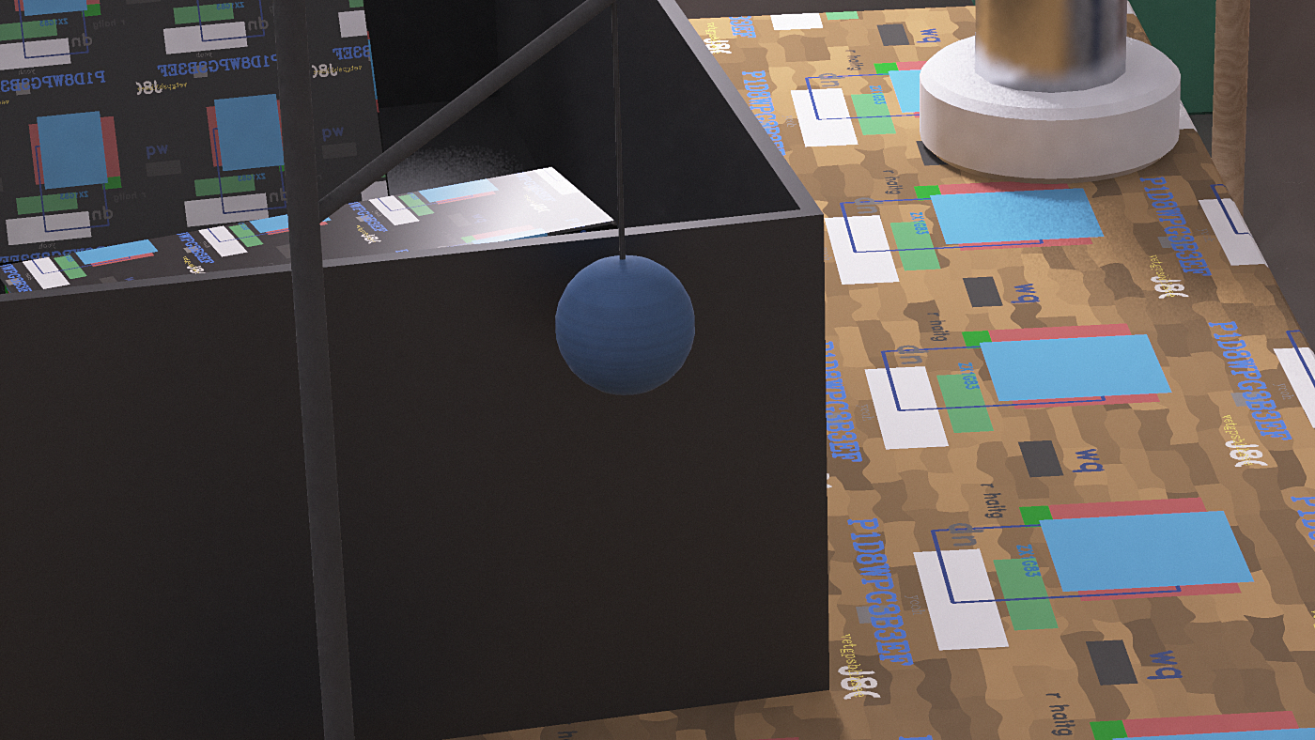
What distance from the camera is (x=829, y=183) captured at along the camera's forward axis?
1750 millimetres

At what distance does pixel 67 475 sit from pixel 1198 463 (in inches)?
17.82

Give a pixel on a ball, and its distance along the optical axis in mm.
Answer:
[625, 325], 1198 mm

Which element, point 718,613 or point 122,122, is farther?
point 122,122

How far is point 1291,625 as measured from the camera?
1359 mm

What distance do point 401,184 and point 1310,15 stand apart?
2387 mm

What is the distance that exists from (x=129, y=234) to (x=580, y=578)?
15.14 inches

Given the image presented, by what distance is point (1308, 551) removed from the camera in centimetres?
140.9

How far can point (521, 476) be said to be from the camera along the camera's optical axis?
1.27m

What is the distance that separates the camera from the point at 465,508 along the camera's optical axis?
127.1cm

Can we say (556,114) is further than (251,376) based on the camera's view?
Yes

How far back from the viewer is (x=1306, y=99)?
12.398ft

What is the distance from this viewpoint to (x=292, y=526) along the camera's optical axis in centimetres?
126.1

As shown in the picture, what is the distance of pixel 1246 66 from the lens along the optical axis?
10.912 feet

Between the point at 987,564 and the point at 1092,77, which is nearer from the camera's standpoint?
the point at 987,564

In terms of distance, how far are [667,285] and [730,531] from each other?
0.12 meters

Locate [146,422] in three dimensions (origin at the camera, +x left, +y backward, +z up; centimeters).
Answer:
(15.8, -123.6, -1.6)

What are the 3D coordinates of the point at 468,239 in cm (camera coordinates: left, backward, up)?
(6.2, -130.8, 4.3)
